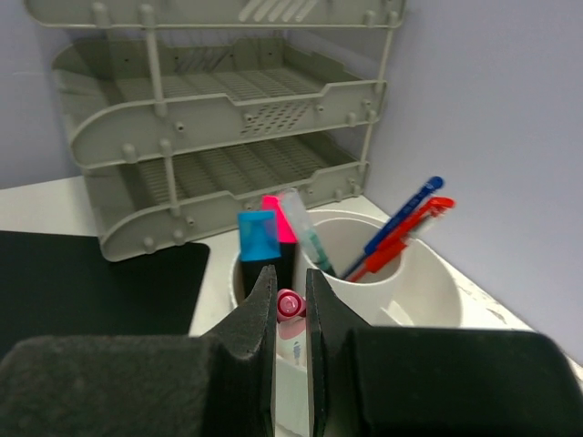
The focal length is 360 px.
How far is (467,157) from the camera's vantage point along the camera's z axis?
1.147ft

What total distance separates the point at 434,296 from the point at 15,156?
529 mm

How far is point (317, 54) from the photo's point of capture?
19.57 inches

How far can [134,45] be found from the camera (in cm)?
46.1

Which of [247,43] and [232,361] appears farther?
[247,43]

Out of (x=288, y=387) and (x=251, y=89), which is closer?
(x=288, y=387)

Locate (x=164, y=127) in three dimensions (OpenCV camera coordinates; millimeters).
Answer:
(-111, -79, 302)

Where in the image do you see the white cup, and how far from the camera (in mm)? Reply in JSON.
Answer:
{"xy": [431, 305], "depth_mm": 248}

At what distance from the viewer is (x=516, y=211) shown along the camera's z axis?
0.321 metres

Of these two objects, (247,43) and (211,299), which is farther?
(247,43)

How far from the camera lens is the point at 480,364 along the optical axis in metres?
0.032

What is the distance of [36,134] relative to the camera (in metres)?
0.465

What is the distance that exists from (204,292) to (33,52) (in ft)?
1.194

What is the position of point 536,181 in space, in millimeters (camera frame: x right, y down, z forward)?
(204, -33, 300)

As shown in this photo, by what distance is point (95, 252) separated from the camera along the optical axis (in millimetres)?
356

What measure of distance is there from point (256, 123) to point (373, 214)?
19.5 cm

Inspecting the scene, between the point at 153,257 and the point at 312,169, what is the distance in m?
0.266

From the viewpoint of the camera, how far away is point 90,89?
0.409 m
